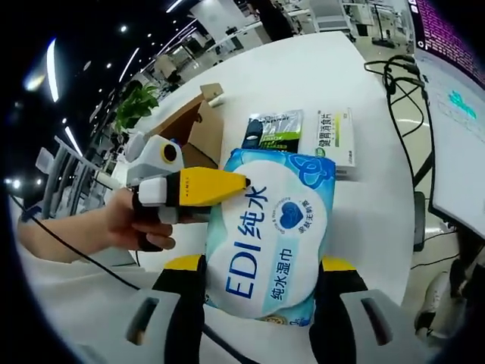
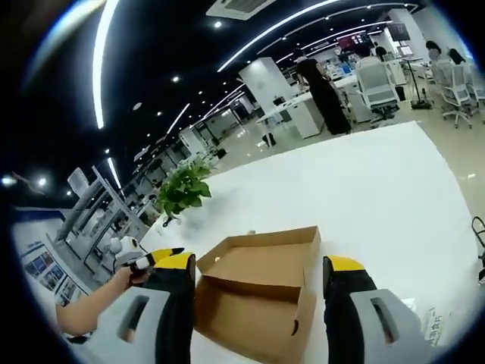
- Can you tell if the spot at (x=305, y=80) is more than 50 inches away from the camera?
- yes
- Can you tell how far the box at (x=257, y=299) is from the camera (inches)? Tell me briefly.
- Approximately 12.7 inches.
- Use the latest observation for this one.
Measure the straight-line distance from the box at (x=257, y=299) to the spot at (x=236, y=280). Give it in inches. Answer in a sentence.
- That's roughly 3.4 inches.
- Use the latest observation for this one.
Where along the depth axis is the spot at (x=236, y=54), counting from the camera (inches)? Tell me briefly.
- About 117.7 inches.
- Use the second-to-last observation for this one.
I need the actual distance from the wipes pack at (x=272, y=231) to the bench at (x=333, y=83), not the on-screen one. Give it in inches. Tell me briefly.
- roughly 14.6 inches
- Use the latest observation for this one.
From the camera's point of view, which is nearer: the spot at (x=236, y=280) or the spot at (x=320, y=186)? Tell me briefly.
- Closer: the spot at (x=236, y=280)
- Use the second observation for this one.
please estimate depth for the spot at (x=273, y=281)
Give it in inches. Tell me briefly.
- Close to 10.7 inches.
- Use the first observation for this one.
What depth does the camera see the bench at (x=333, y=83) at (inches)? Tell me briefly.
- 11.2 inches.
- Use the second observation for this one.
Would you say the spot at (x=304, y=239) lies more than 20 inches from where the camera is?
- no
